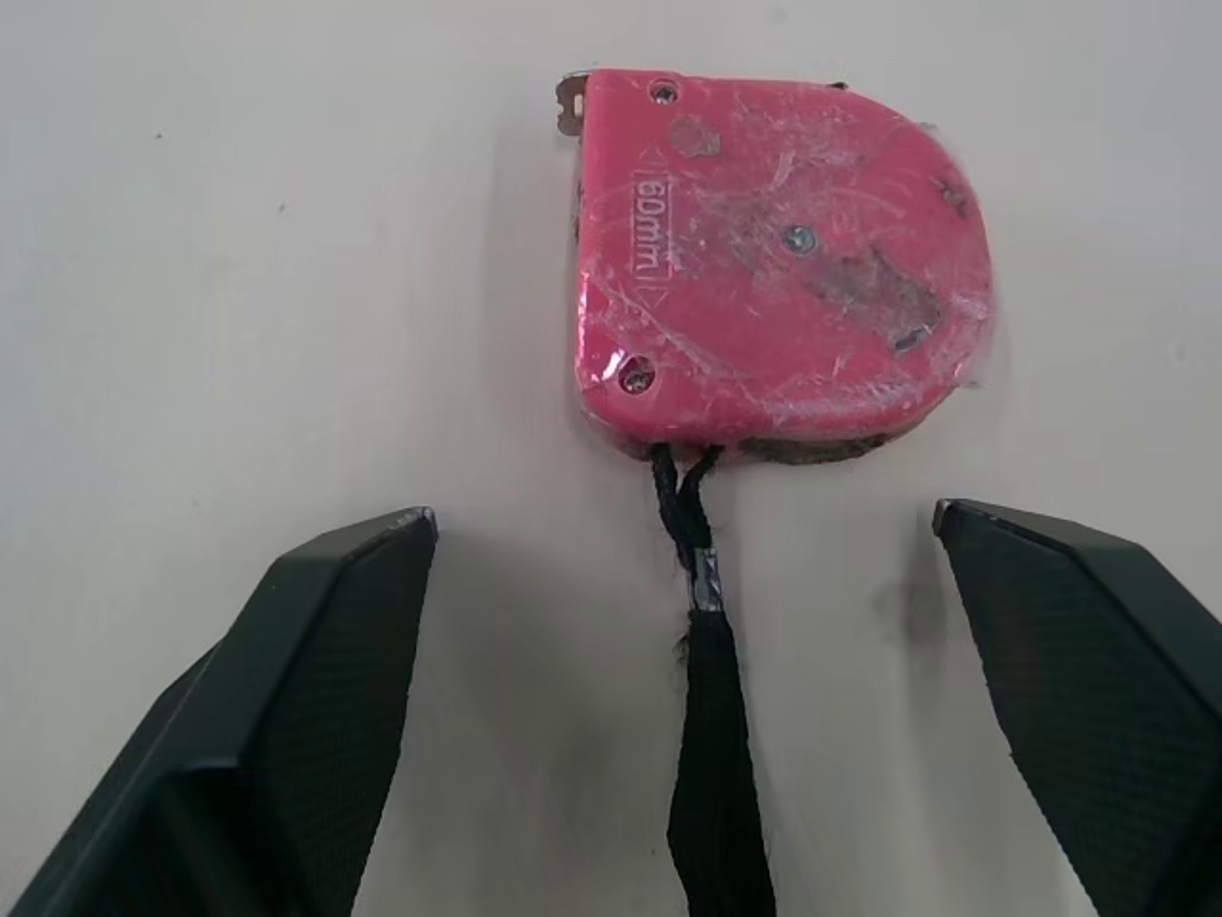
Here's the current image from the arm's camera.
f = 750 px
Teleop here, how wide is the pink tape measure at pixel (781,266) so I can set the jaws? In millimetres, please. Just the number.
58
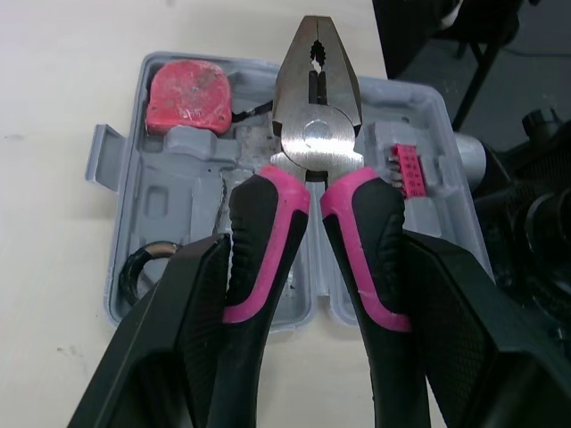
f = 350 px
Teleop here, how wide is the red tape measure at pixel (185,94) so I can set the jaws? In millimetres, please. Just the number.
58
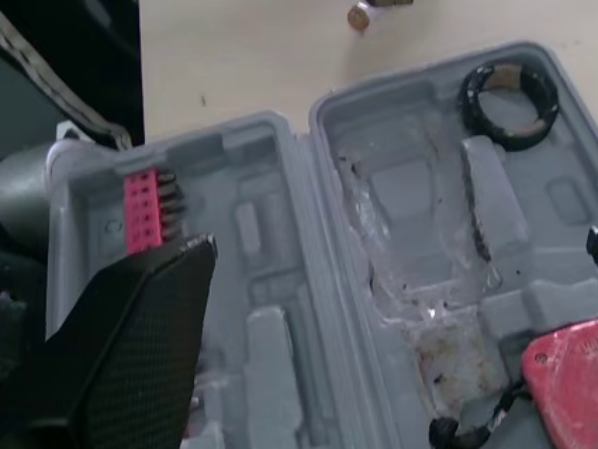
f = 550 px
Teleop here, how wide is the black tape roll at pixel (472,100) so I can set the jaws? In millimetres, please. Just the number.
46
